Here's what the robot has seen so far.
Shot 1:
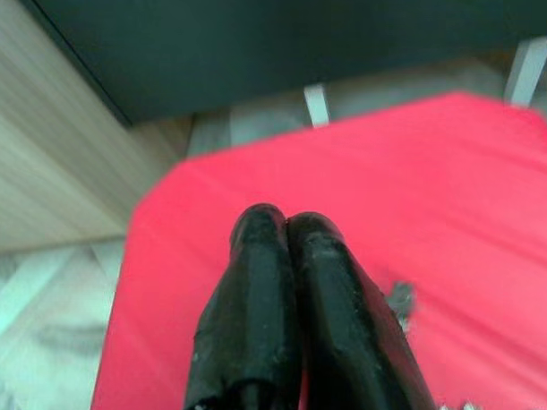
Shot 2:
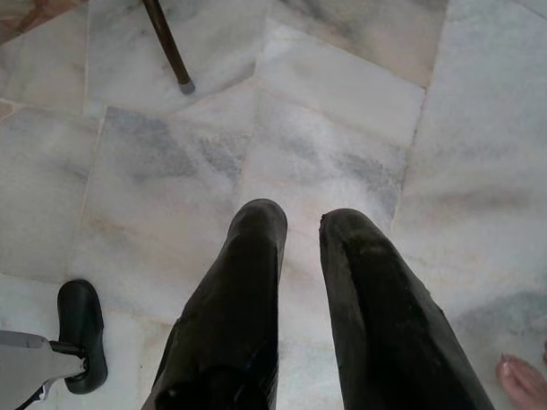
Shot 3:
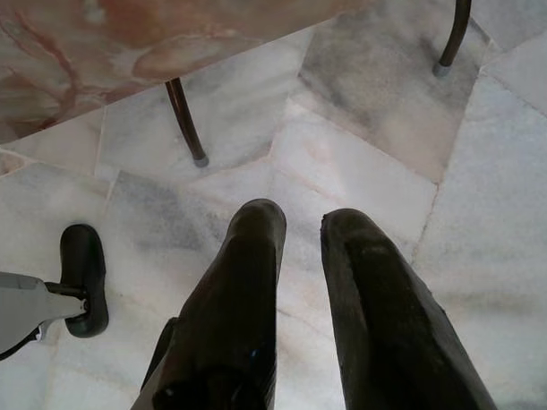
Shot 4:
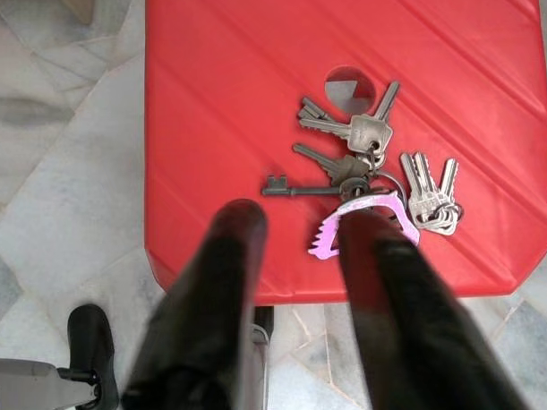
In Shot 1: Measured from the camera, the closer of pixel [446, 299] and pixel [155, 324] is pixel [446, 299].
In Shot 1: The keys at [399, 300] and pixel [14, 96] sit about 21.2 in from each other.
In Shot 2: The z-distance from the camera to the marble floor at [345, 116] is 25.8 in.
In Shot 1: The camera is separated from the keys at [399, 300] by 5.9 in.
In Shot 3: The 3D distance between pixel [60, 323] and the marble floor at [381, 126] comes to 26.3 in.
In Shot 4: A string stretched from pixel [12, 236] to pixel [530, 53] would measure 30.0 in.
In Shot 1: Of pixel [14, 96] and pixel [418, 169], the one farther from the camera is pixel [14, 96].
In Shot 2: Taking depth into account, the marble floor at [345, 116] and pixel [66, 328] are 24.0 in apart.
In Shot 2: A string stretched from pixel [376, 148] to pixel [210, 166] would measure 12.0 in.
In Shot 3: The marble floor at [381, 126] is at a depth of 25.9 in.
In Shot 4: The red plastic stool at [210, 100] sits 8.4 in from the camera.
